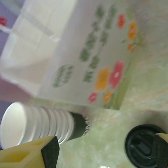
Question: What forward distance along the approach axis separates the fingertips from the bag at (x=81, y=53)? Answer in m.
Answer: In the gripper's forward direction, the gap from the tips to the bag at (x=81, y=53) measures 0.129 metres.

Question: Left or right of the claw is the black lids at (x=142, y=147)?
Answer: Relative to my fingers, the black lids at (x=142, y=147) is on my right.

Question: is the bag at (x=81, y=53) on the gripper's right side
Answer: nope

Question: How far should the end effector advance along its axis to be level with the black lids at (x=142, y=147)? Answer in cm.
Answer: In the gripper's forward direction, the gap from the tips to the black lids at (x=142, y=147) measures 12.6 centimetres.

